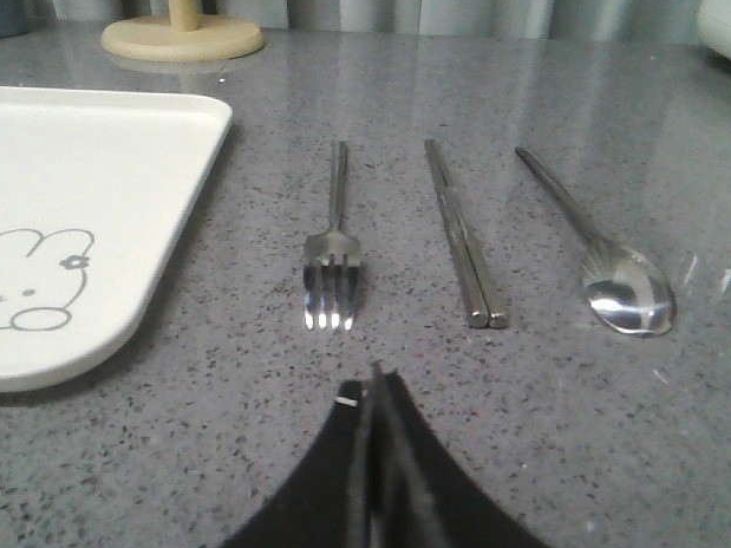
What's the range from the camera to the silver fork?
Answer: 24 cm
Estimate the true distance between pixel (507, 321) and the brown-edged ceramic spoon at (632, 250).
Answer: Not found
